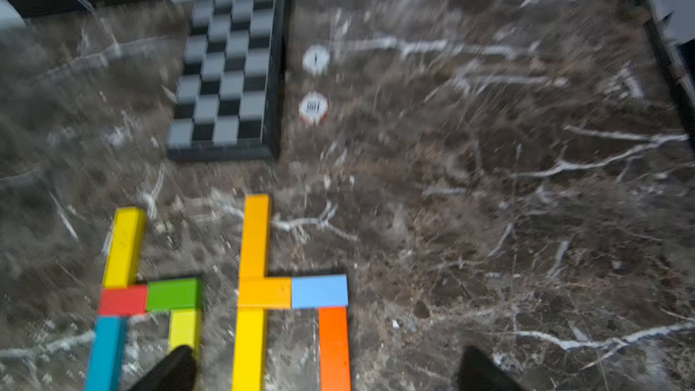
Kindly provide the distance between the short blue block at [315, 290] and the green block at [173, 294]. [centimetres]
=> 16.2
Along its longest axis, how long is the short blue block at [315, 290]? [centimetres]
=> 5.9
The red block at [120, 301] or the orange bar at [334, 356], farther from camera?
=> red block
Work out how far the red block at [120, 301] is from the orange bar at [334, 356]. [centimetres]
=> 25.1
